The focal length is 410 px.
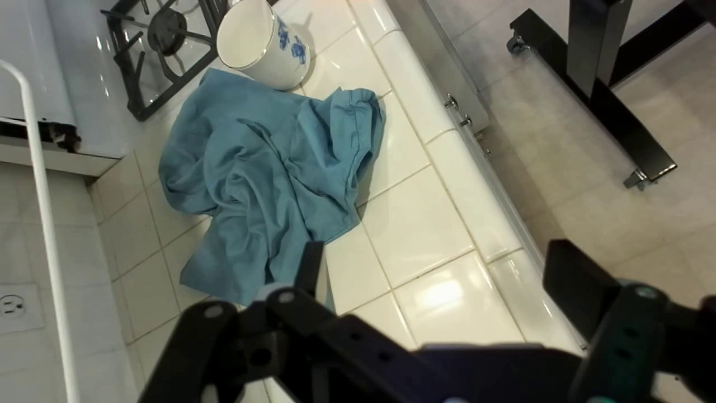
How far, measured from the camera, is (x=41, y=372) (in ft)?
1.814

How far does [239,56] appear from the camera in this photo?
0.501m

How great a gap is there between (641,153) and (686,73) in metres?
0.283

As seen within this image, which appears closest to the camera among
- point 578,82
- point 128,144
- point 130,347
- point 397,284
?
point 397,284

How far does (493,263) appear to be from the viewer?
0.445 meters

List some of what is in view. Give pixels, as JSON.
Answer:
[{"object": "hanger", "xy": [47, 224]}]

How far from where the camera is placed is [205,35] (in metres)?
0.692

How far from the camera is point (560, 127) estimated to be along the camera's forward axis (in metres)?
1.303

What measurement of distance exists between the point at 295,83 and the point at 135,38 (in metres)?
0.404

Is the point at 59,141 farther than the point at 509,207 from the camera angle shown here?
Yes

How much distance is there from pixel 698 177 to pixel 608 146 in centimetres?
23.3

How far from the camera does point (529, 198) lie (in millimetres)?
1320

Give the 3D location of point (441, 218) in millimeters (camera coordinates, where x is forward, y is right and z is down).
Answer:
(476, 93, 17)

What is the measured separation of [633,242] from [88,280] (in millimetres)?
1331

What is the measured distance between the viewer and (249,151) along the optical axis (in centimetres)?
54.5

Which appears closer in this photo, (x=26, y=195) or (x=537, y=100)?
(x=26, y=195)

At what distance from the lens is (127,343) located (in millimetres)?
668

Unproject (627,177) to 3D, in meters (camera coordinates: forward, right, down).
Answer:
(1.206, 0.783, -0.079)
